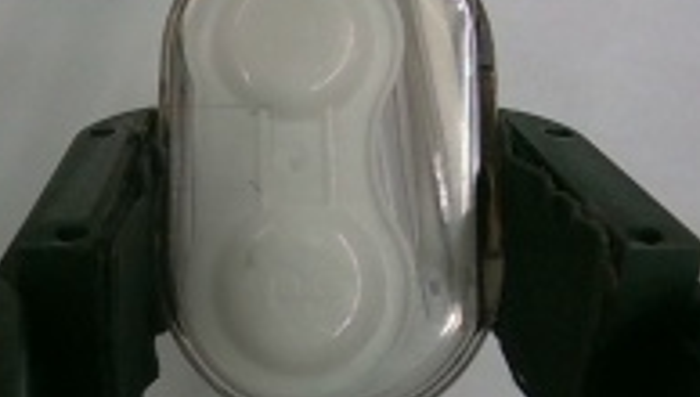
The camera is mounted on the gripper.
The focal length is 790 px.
Prompt: Report the depth value at the point at (124,221). Roughly is fine.
Response: About 8 centimetres.

Prompt: Quick check: how far is the point at (52,156) from the point at (492,323)? Roughly is fine.
Response: About 12 centimetres.

Prompt: Quick one: depth of the point at (528,229)? Roughly is fine.
Response: About 9 centimetres.

Prompt: the depth at the point at (405,66)? Roughly is fine.
Response: About 8 centimetres.

Prompt: How far off is the point at (52,156) from whoever took this picture? Roughly is fine.
Response: About 17 centimetres.

